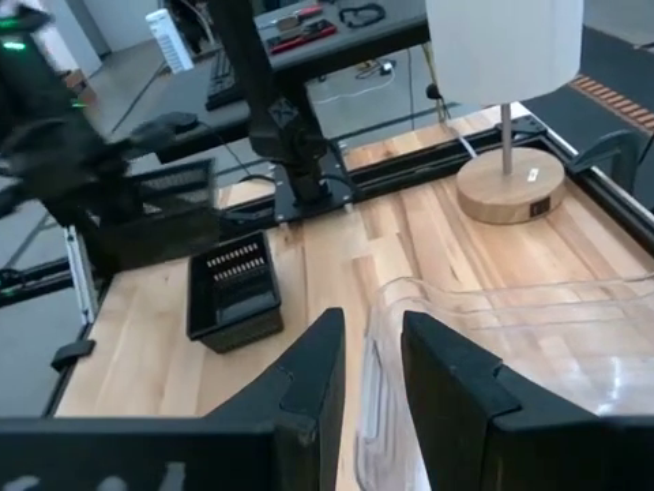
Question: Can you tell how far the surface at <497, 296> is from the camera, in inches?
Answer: 19.3

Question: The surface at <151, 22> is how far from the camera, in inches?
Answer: 133.3

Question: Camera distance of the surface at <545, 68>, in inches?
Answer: 17.6

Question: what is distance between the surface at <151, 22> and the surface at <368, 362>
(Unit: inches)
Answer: 150.4

